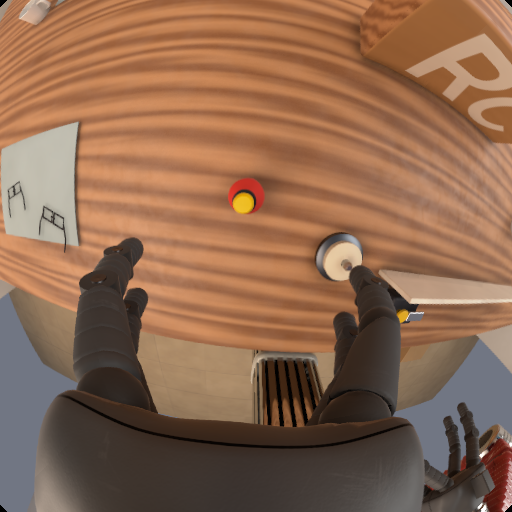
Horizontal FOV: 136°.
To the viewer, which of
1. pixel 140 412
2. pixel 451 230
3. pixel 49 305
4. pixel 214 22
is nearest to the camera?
pixel 140 412

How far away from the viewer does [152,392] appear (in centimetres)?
194.9

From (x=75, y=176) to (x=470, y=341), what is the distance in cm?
413.8

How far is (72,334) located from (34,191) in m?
2.217

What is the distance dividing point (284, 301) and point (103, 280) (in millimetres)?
423

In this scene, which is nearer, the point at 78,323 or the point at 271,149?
the point at 78,323

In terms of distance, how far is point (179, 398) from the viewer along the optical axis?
196.3 centimetres

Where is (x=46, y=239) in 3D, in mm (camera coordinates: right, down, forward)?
(-580, -46, 393)

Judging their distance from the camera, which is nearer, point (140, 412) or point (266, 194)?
point (140, 412)

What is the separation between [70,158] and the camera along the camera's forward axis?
325mm

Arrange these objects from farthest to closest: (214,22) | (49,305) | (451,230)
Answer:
(49,305), (451,230), (214,22)

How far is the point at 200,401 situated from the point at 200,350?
90.8 cm

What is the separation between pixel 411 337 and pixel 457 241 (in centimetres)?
32.9

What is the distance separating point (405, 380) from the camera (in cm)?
197.8

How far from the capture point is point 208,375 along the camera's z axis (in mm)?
1772

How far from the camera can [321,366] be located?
1738 millimetres

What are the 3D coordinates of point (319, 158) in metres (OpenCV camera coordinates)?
(0.116, -0.178, 0.355)

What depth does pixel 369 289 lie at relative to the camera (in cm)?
9.7

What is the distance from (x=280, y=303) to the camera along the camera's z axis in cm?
46.5

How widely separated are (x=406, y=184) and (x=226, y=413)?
8.951 feet

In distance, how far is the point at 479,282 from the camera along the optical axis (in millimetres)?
449

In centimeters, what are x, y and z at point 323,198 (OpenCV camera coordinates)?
(12.7, -10.8, 38.2)

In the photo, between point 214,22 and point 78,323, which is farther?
point 214,22
